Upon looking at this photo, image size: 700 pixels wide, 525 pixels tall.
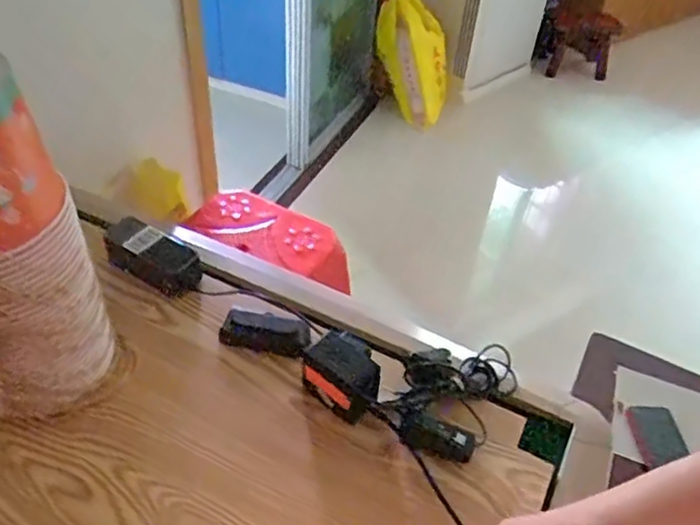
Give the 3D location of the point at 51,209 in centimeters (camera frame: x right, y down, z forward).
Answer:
(-27.0, -4.8, 58.0)

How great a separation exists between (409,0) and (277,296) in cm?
174.0

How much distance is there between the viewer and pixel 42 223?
57.1 cm

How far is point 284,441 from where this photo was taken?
2.295ft

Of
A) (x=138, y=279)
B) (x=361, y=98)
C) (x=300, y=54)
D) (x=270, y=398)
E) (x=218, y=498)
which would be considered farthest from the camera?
(x=361, y=98)

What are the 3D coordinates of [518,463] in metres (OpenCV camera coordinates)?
(0.177, 0.212, 0.699)

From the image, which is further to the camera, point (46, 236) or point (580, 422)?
point (580, 422)

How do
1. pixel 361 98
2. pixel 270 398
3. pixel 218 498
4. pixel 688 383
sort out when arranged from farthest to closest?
pixel 361 98 → pixel 688 383 → pixel 270 398 → pixel 218 498

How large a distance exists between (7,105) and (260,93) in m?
2.012

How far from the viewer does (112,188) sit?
1.330 m

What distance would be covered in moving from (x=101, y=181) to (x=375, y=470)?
3.006ft

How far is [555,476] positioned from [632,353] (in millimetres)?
632

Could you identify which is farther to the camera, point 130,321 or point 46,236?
point 130,321

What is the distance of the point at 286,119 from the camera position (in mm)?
2438

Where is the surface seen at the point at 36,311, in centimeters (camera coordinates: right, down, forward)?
(-29.4, 4.6, 60.1)

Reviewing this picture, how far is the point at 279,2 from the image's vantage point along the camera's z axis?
233.8 cm

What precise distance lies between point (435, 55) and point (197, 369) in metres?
1.953

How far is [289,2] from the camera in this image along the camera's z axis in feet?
6.841

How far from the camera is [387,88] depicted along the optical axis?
2458 millimetres

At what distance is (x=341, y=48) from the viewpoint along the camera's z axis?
230.3 cm

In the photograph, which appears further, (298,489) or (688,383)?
(688,383)

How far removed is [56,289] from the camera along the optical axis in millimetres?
608

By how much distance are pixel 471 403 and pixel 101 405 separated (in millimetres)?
411
